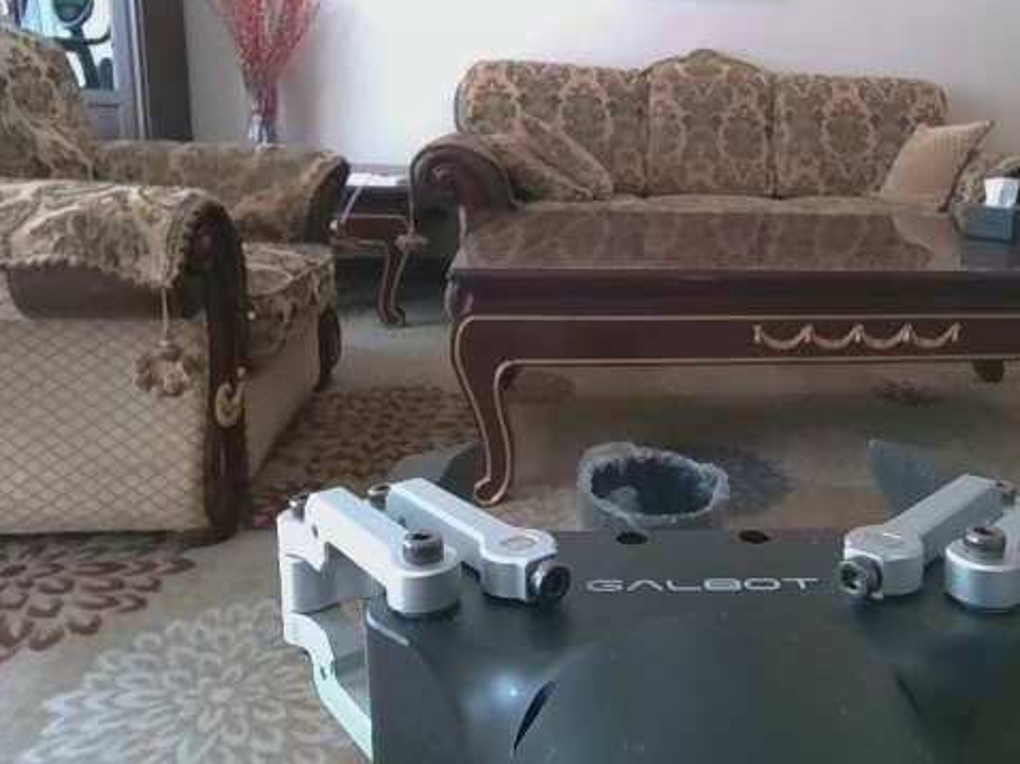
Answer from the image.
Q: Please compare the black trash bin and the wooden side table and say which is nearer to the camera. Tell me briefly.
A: I'd say the black trash bin.
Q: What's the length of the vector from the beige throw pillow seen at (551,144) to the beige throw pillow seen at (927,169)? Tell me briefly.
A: I get 1471 millimeters.
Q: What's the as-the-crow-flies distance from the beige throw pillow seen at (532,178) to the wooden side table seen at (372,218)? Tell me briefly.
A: It's about 566 millimeters.
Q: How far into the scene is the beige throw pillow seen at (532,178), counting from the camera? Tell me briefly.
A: 2942 millimeters or so.
